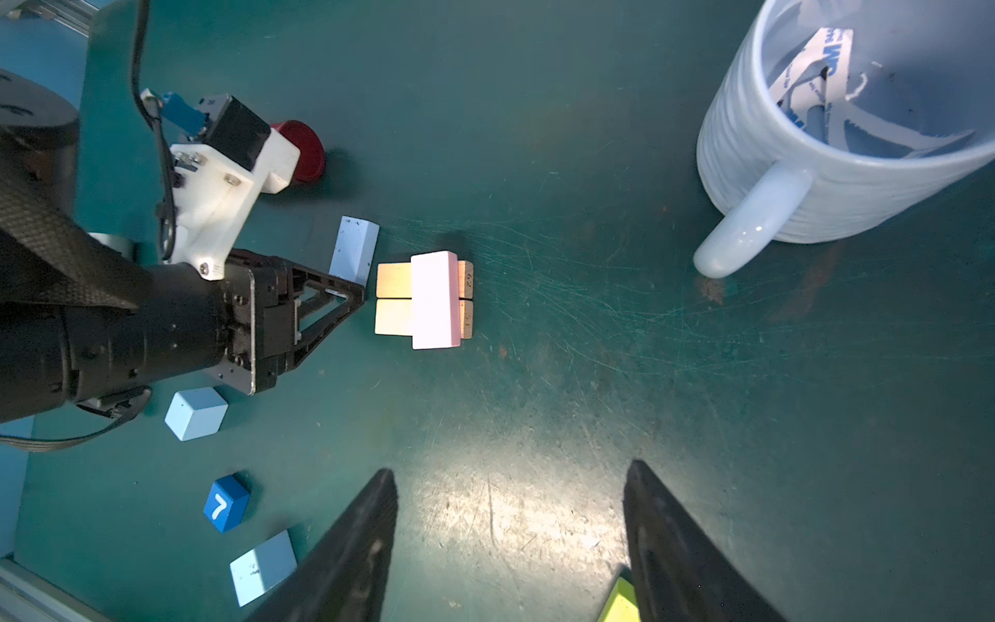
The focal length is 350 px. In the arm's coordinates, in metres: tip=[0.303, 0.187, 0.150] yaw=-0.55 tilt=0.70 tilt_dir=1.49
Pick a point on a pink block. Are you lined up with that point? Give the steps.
Pink block: at (436, 298)
Going straight down, the gripper lands at: (573, 401)
Offset right in the picture ≈ -0.084 m
Offset up in the picture ≈ 0.062 m
Picture right, in the arm's axes = (cos(yaw), sin(yaw)) = (cos(-0.55), sin(-0.55)) = (0.853, -0.523)
Picture up, in the arm's axes = (-sin(yaw), cos(yaw)) = (0.523, 0.853)
Move = offset right · picture right + offset up · picture up = -0.084 · (0.853, -0.523) + 0.062 · (0.523, 0.853) = (-0.039, 0.097) m
Goal = tip + move = (0.303, 0.187) + (-0.039, 0.097) = (0.264, 0.284) m
Length of the move = √((-0.039)² + 0.097²) = 0.105 m
Lined up (within 0.02 m)? 0.105 ≥ 0.02, so no
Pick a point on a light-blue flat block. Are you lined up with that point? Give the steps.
Light-blue flat block: at (353, 250)
Going straight down, the gripper lands at: (573, 401)
Offset right in the picture ≈ -0.167 m
Offset up in the picture ≈ 0.103 m
Picture right, in the arm's axes = (cos(yaw), sin(yaw)) = (cos(-0.55), sin(-0.55)) = (0.853, -0.523)
Picture up, in the arm's axes = (-sin(yaw), cos(yaw)) = (0.523, 0.853)
Move = offset right · picture right + offset up · picture up = -0.167 · (0.853, -0.523) + 0.103 · (0.523, 0.853) = (-0.089, 0.175) m
Goal = tip + move = (0.303, 0.187) + (-0.089, 0.175) = (0.214, 0.362) m
Length of the move = √((-0.089)² + 0.175²) = 0.196 m
Lined up (within 0.02 m)? 0.196 ≥ 0.02, so no
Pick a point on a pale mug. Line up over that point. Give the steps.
Pale mug: at (840, 135)
Going straight down, the gripper lands at: (573, 401)
Offset right in the picture ≈ 0.142 m
Offset up in the picture ≈ 0.133 m
Picture right, in the arm's axes = (cos(yaw), sin(yaw)) = (cos(-0.55), sin(-0.55)) = (0.853, -0.523)
Picture up, in the arm's axes = (-sin(yaw), cos(yaw)) = (0.523, 0.853)
Move = offset right · picture right + offset up · picture up = 0.142 · (0.853, -0.523) + 0.133 · (0.523, 0.853) = (0.191, 0.039) m
Goal = tip + move = (0.303, 0.187) + (0.191, 0.039) = (0.494, 0.226) m
Length of the move = √(0.191² + 0.039²) = 0.195 m
Lined up before moving (within 0.02 m)? 0.195 ≥ 0.02, so no
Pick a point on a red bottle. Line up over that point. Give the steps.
Red bottle: at (312, 156)
Going straight down, the gripper lands at: (573, 401)
Offset right in the picture ≈ -0.217 m
Offset up in the picture ≈ 0.185 m
Picture right, in the arm's axes = (cos(yaw), sin(yaw)) = (cos(-0.55), sin(-0.55)) = (0.853, -0.523)
Picture up, in the arm's axes = (-sin(yaw), cos(yaw)) = (0.523, 0.853)
Move = offset right · picture right + offset up · picture up = -0.217 · (0.853, -0.523) + 0.185 · (0.523, 0.853) = (-0.088, 0.271) m
Goal = tip + move = (0.303, 0.187) + (-0.088, 0.271) = (0.215, 0.458) m
Length of the move = √((-0.088)² + 0.271²) = 0.285 m
Lined up before moving (within 0.02 m)? 0.285 ≥ 0.02, so no
